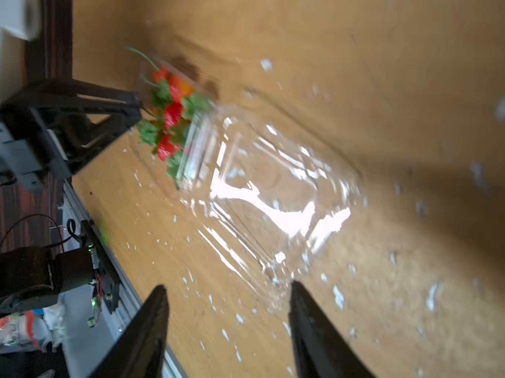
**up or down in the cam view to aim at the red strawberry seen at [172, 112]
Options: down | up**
up

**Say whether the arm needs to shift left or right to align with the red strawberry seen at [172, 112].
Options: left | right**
left

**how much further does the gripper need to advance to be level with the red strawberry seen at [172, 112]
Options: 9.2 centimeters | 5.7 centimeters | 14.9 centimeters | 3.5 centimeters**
14.9 centimeters

